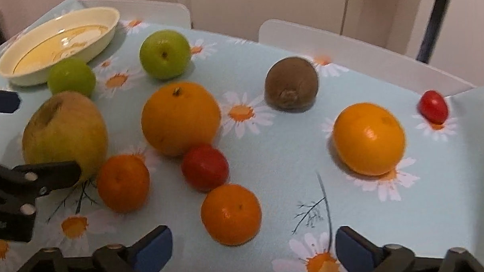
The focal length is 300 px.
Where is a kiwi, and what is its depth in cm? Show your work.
Position in the image: (291, 80)
Endpoints: (264, 83), (318, 84)
Size in pixels = √((318 − 264)² + (84 − 83)²) = 54 px
True size ≈ 4.8 cm
Depth = focal length × true size ÷ size in pixels = 300 × 4.8 ÷ 54 = 26.7 cm
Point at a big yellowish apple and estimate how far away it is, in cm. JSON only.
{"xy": [66, 129], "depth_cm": 17.0}
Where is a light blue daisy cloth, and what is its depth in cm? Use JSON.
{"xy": [439, 201], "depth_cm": 20.6}
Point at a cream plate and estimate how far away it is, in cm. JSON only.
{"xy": [82, 33], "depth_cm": 38.5}
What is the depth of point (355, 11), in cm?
101.2
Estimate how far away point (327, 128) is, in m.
0.26
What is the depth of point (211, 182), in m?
0.20
